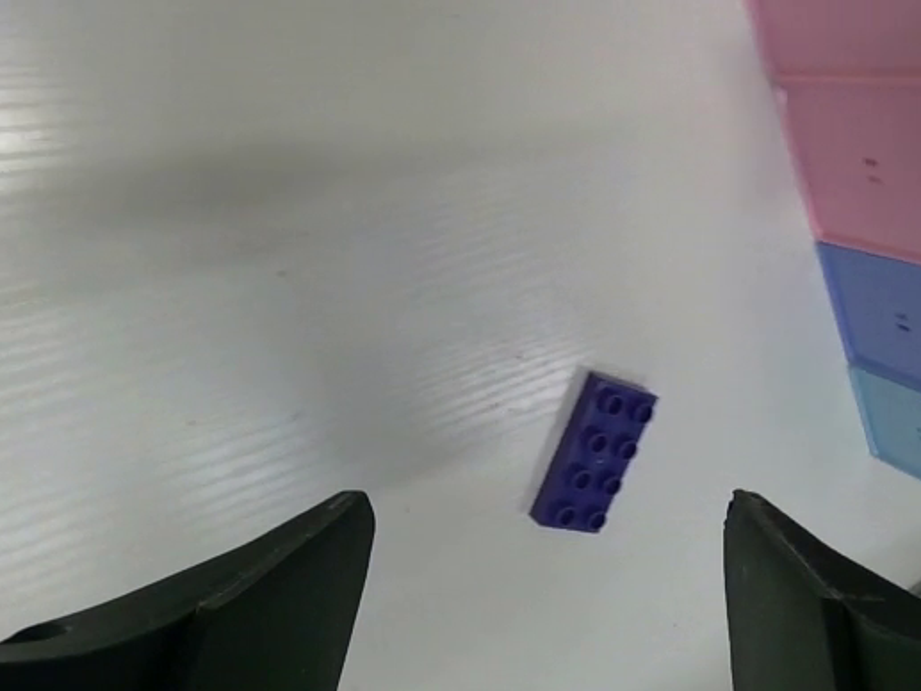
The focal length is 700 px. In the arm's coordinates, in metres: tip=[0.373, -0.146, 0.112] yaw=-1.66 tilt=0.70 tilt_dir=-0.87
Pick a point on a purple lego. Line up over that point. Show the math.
Purple lego: at (613, 410)
Spot straight below the gripper: (379, 381)
Gap right in the image ~ 0.087 m
Gap up in the image ~ -0.022 m
Image right, in the arm's axes = (cos(yaw), sin(yaw)) = (cos(-1.66), sin(-1.66)) = (-0.089, -0.996)
Image up, in the arm's axes = (-sin(yaw), cos(yaw)) = (0.996, -0.089)
Move = gap right * image right + gap up * image up = 0.087 * (-0.089, -0.996) + (-0.022) * (0.996, -0.089) = (-0.030, -0.085) m
Goal = tip + move = (0.373, -0.146) + (-0.030, -0.085) = (0.343, -0.231) m
Distance to move = sqrt((-0.030)**2 + (-0.085)**2) = 0.090 m
Lined up already (within 0.02 m)? 0.090 >= 0.02, so no
